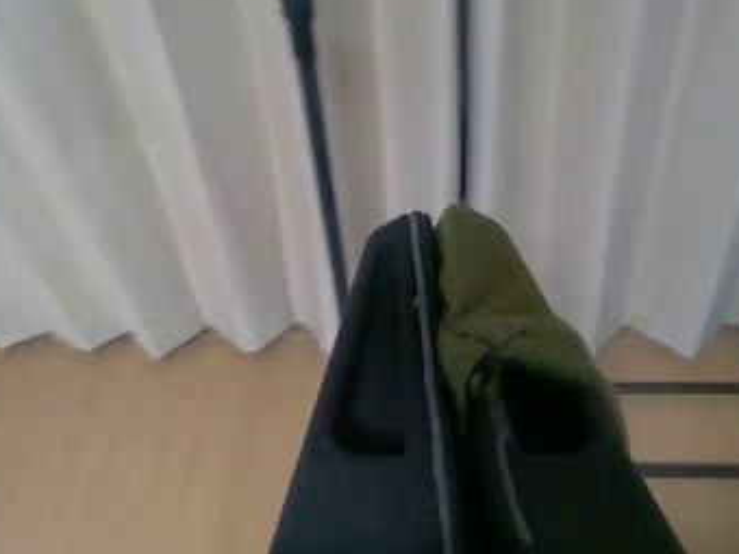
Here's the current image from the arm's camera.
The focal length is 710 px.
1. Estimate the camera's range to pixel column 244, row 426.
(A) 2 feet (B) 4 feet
B
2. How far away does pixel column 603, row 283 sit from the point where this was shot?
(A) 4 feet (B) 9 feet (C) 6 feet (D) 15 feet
A
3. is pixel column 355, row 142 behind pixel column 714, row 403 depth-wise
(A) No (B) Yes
A
